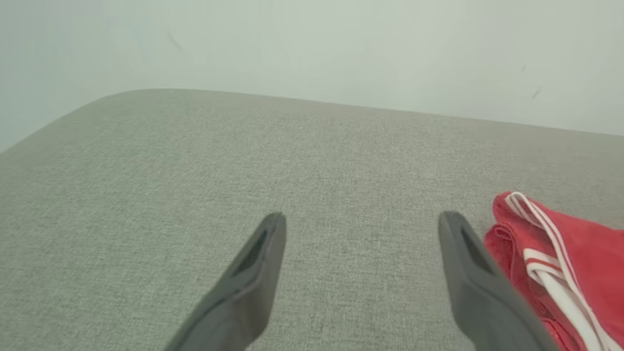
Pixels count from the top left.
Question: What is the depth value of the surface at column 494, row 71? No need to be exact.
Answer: Close to 60 cm.

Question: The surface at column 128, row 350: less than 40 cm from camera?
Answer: yep

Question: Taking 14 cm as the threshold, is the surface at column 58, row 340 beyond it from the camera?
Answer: yep

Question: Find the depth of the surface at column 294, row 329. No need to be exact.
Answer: It's 19 cm away.

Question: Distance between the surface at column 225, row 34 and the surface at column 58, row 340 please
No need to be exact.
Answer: My estimate is 53 cm.

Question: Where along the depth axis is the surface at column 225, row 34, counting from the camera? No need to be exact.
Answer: It's roughly 63 cm from the lens.

